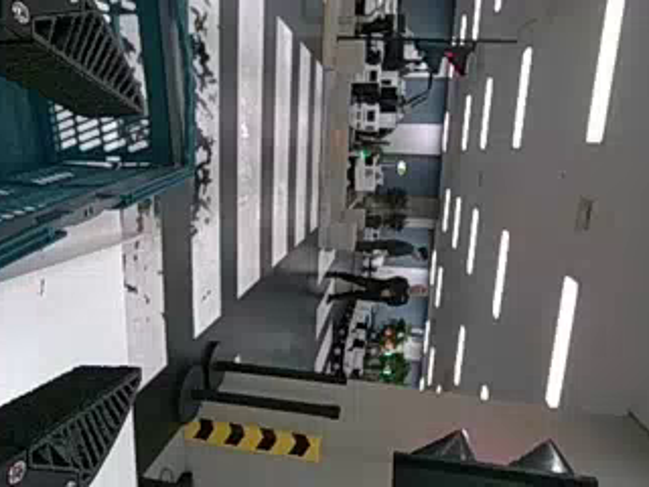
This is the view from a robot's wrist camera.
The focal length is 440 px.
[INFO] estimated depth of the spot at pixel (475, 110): 9.35 m
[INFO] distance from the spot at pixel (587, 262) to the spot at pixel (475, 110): 6.48 m
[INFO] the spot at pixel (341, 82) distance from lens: 7.17 m
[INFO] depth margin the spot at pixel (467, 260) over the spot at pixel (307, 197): 3.31 m
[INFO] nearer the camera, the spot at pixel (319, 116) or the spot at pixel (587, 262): the spot at pixel (587, 262)
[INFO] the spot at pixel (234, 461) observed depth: 2.51 m
